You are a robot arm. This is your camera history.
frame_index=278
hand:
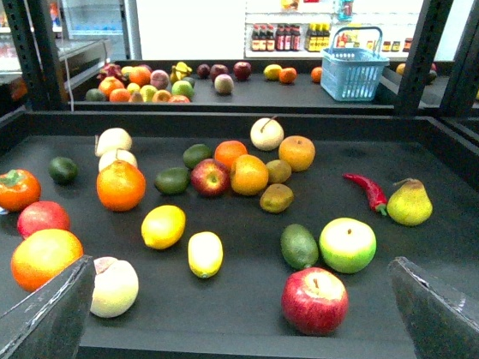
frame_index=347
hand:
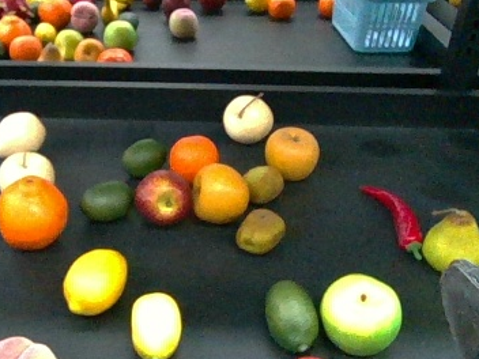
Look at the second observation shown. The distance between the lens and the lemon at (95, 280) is 62.1 centimeters.
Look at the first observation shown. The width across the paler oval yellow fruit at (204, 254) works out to 5.6 centimeters.
